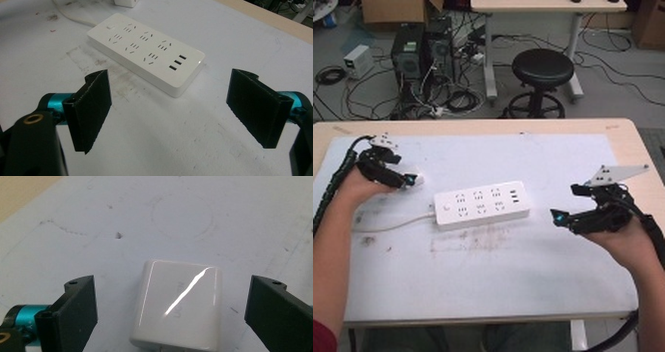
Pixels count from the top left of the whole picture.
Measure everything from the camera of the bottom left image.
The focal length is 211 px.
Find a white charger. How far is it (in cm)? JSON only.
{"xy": [178, 308], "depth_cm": 11.2}
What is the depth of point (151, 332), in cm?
10.7
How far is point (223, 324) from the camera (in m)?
0.132
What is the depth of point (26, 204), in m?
0.190
